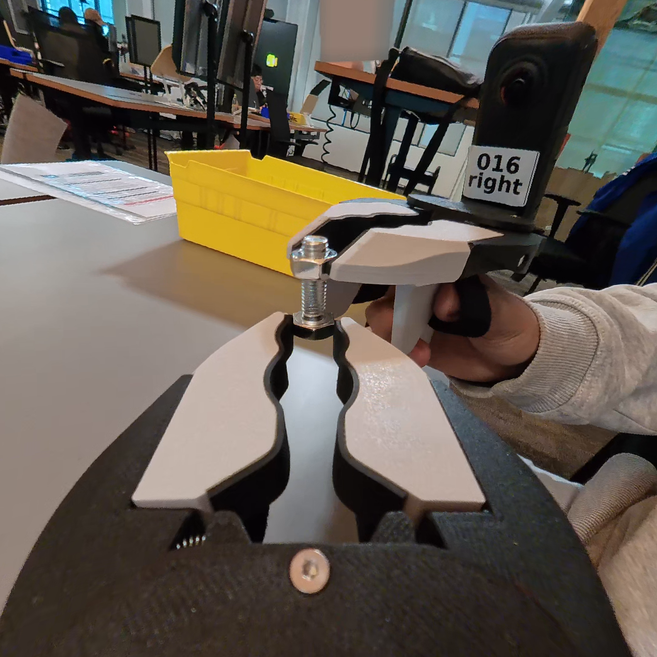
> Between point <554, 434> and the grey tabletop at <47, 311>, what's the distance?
Roughly 177.5 cm
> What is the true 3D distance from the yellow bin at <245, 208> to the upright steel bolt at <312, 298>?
Roughly 32.0 cm
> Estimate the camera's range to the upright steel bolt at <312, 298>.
Roughly 12.5 cm
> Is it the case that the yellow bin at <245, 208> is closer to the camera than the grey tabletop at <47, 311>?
No
